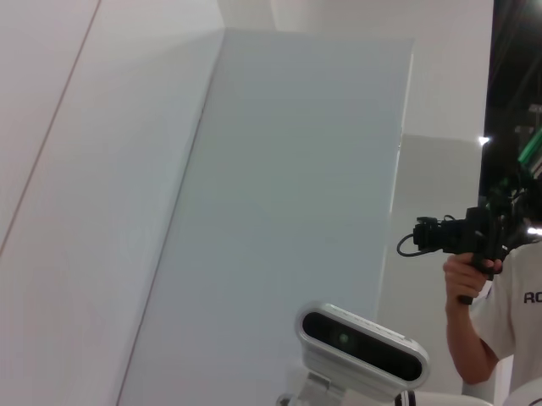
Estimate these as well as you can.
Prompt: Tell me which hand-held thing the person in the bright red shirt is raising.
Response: The shirt is white, not red, and the person is raising a black device with a cable.

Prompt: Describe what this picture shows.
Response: Tall pale wall panels fill most of the view, with a white device with a dark glossy front at the bottom and a person in a white T-shirt holding up a black handheld device on the right.

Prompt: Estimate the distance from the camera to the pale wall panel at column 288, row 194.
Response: Close to 92.1 centimetres.

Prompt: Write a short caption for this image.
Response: A person holds up a black device beside tall pale panels.

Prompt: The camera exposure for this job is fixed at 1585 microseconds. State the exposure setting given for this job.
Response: 1585 microseconds

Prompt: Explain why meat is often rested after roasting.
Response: Resting helps the meat hold on to its juices when it is carved.

